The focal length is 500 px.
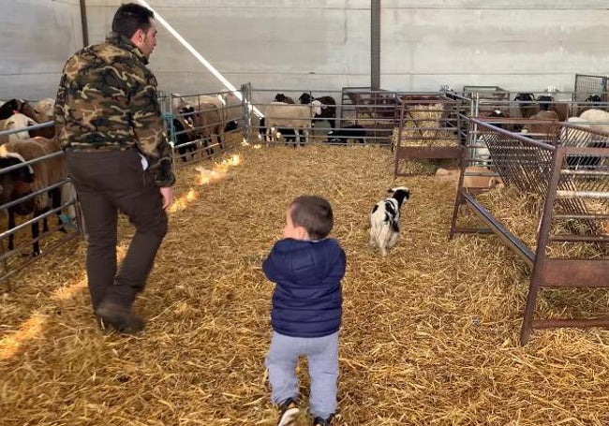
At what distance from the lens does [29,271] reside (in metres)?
4.74

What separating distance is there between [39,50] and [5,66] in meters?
1.71

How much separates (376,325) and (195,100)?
38.1 ft

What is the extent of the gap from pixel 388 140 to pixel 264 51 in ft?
17.4

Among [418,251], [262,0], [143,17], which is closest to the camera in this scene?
[143,17]

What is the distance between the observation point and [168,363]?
3.24 metres

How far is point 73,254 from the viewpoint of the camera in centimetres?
521

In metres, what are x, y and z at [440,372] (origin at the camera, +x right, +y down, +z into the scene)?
(0.86, 1.00, 3.18)

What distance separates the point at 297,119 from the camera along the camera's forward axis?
1235 cm

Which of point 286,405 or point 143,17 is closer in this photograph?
point 286,405

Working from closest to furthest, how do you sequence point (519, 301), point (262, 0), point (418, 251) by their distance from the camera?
1. point (519, 301)
2. point (418, 251)
3. point (262, 0)

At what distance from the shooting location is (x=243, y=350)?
134 inches

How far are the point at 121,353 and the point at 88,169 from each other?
4.02 ft

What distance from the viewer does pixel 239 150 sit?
1180 cm

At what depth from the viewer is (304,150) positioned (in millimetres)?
11875

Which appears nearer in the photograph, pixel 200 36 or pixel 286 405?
pixel 286 405

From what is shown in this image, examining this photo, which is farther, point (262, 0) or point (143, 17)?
point (262, 0)

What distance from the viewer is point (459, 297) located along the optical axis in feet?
13.9

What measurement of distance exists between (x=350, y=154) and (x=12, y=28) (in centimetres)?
855

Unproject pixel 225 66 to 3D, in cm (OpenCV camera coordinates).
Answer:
(-241, -445, 1537)

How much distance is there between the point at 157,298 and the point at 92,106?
1716 millimetres

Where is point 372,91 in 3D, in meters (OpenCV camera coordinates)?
(1.78, -3.19, 13.22)

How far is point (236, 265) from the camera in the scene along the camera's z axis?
4.88 m
